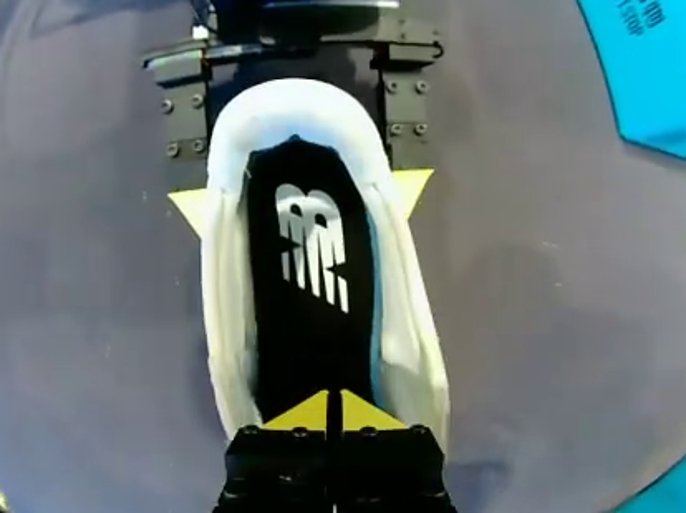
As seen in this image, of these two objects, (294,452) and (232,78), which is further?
(232,78)

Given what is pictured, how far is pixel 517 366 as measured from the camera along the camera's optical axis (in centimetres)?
21.1

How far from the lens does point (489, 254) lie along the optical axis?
0.21 m

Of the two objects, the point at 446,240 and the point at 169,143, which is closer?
the point at 169,143

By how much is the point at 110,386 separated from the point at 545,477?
0.35m

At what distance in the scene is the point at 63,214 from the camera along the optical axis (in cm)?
18.0

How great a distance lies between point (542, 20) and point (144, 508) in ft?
1.70

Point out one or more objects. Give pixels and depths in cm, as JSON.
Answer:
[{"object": "black insole", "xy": [305, 272], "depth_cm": 16.0}]

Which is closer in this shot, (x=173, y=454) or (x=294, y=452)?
(x=294, y=452)

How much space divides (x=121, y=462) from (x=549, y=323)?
0.33m

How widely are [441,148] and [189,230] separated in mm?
159

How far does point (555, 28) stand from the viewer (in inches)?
8.30

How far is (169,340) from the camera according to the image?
0.19 metres

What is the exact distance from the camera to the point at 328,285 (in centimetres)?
16.0

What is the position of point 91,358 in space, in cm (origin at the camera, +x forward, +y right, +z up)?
(18.4, -17.0, -6.8)

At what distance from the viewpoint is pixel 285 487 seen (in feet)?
0.21

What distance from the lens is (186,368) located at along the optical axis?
0.627ft

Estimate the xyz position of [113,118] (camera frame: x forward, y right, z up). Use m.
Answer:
(0.183, -0.152, 0.094)
